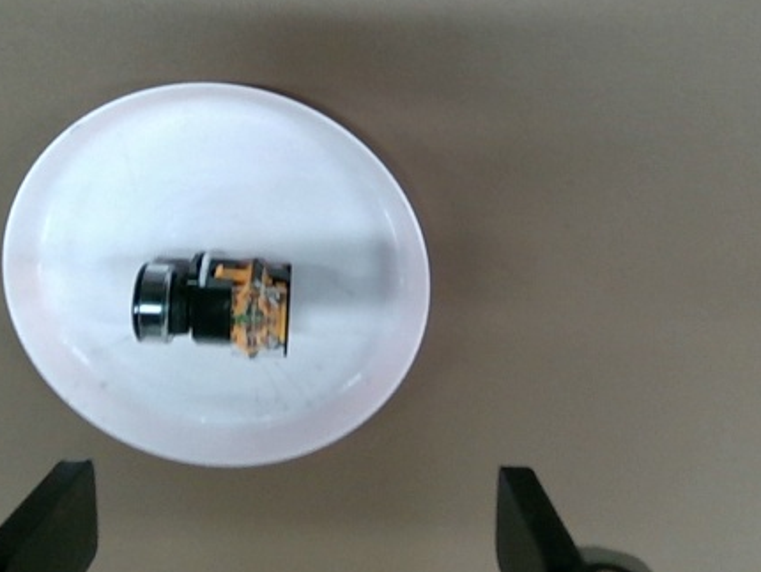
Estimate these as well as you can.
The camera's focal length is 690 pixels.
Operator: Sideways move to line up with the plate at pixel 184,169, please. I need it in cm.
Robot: From here, 5.8 cm to the left.
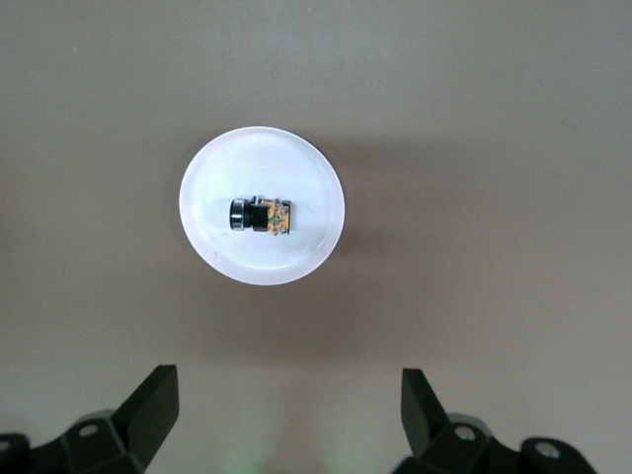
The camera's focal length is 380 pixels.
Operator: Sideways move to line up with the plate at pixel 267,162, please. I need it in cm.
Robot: From here, 4.4 cm to the left.
